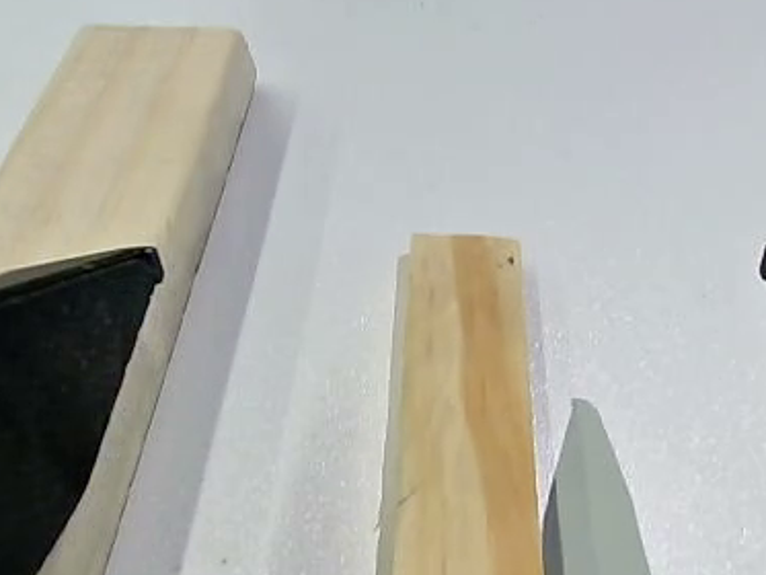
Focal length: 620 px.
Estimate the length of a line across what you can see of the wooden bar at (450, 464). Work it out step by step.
True size: about 2.3 cm
Opposite edges: (399, 464), (532, 464)
Size in pixels = 532 - 399 = 133 px
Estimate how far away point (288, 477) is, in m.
0.124
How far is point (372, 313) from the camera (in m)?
0.146
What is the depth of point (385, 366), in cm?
13.9
